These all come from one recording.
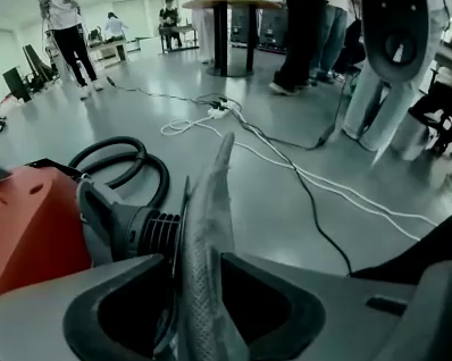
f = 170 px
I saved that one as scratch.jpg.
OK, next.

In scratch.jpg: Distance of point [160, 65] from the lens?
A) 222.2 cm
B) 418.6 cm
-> A
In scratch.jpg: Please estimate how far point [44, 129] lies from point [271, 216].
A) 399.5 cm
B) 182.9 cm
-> B
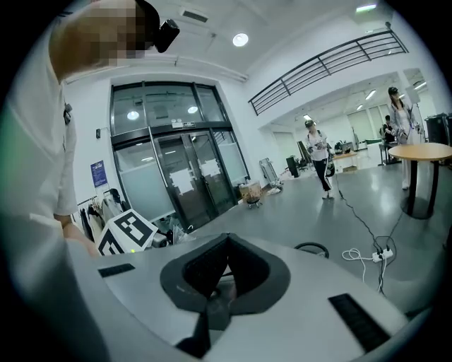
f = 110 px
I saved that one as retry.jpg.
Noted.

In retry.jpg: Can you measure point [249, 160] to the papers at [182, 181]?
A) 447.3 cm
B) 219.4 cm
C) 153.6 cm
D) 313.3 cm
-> B
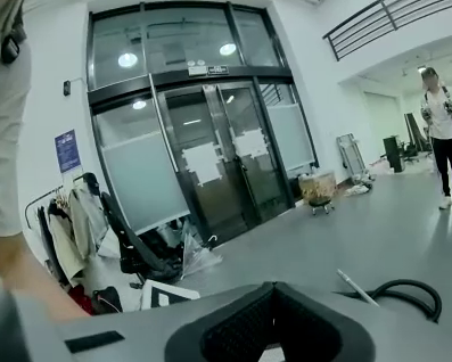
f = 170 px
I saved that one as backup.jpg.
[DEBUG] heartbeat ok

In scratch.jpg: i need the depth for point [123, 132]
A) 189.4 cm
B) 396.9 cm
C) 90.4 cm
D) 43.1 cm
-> C
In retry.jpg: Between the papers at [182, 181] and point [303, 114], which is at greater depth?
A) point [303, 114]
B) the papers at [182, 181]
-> A
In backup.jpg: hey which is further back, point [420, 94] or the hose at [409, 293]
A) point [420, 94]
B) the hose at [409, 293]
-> A
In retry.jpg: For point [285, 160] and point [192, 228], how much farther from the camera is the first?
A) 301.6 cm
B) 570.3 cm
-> A
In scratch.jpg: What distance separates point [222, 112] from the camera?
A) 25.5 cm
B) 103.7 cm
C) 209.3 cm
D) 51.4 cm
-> B
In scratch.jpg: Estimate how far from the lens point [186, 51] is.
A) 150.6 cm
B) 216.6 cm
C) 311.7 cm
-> C
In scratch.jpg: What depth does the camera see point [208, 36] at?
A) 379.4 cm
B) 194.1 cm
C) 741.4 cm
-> B
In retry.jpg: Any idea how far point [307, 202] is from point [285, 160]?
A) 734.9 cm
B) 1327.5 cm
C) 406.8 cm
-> C
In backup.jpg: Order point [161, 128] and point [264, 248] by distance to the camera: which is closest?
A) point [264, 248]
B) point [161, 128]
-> A
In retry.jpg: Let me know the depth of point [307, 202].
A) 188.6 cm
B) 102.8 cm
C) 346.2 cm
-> A
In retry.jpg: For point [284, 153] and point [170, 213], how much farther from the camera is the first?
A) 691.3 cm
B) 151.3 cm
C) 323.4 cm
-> C
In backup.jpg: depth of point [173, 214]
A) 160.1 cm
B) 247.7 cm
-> B
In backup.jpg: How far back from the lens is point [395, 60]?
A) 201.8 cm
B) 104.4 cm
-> A
